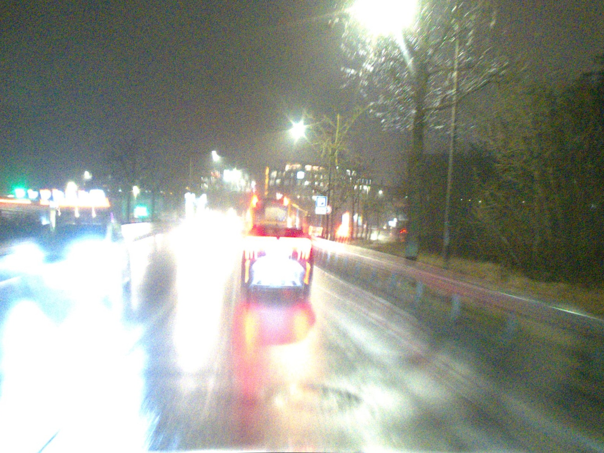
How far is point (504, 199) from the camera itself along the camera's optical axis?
22.5m

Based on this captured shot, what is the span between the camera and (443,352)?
302 inches

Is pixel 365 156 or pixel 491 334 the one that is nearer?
pixel 491 334

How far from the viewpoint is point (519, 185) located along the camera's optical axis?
21047mm

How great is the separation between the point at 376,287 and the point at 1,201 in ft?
194

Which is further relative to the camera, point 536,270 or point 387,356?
point 536,270

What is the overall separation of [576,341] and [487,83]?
1044 cm

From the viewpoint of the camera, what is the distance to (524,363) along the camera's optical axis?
272 inches

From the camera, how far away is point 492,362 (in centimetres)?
696

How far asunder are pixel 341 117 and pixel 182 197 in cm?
3856

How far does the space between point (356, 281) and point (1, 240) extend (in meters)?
16.6

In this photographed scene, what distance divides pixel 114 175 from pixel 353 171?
1669 centimetres

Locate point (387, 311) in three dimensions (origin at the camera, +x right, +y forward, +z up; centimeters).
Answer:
(157, 1118, -148)

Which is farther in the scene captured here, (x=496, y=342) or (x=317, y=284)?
(x=317, y=284)

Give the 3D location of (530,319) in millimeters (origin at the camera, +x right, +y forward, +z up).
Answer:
(2521, 6812, -976)

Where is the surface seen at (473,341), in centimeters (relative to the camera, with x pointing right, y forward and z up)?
(225, 807, -144)

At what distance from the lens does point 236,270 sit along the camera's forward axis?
13.5 m

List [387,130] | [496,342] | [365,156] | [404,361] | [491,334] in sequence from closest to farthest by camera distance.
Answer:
[404,361], [496,342], [491,334], [387,130], [365,156]

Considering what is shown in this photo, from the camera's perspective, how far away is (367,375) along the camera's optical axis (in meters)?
6.54

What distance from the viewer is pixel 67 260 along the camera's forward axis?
12.6m

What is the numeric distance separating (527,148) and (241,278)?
13569 mm

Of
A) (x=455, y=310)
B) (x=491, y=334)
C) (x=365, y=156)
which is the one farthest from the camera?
(x=365, y=156)

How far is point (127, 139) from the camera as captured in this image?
37.6m
